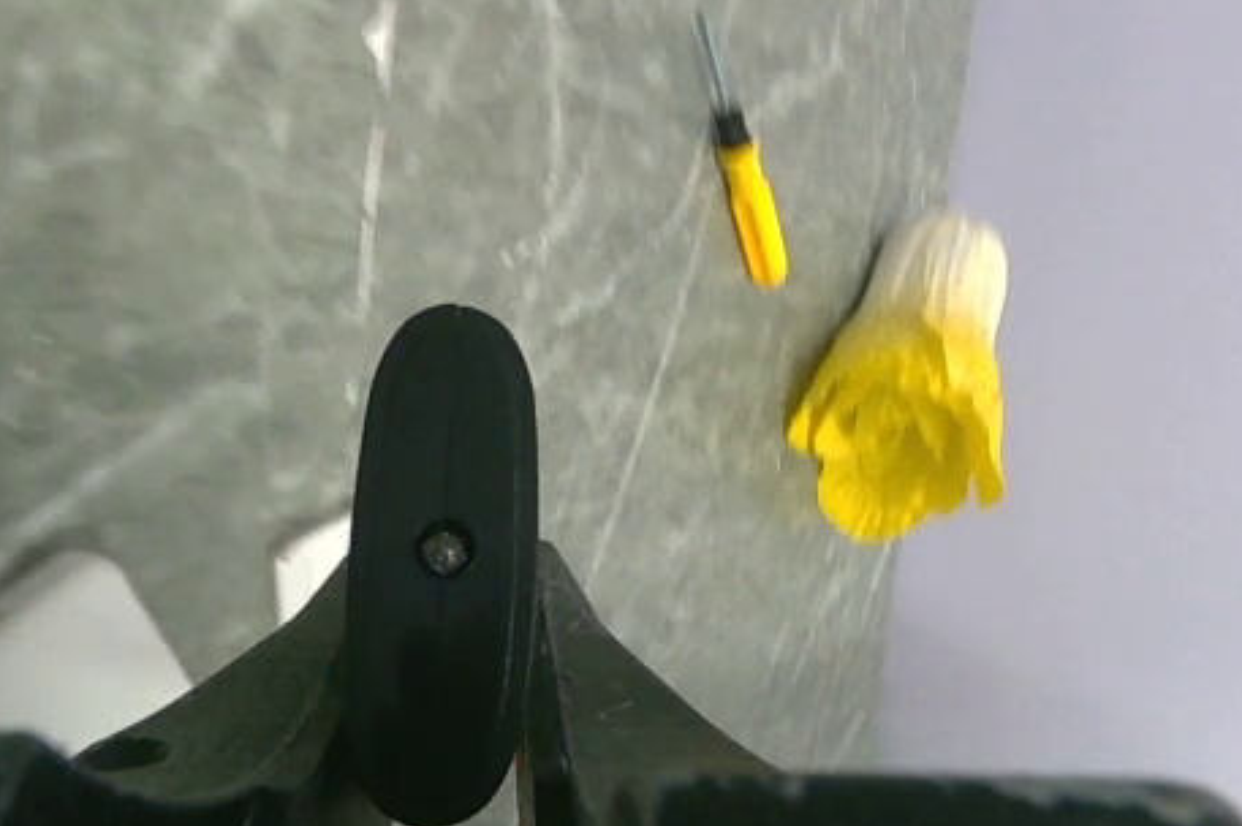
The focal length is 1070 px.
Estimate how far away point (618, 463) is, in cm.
45.9
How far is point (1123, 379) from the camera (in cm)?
75.6
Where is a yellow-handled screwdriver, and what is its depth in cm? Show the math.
Pixel: (740, 156)
Opposite edges: (701, 11), (774, 287)
Apparent span = sqrt((774 - 701)**2 + (287 - 11)**2) = 285 px
Actual span ~ 13.8 cm
Distance from the camera = focal length * actual span / apparent span = 1070 * 13.8 / 285 = 51.8 cm
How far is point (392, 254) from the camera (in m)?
0.33
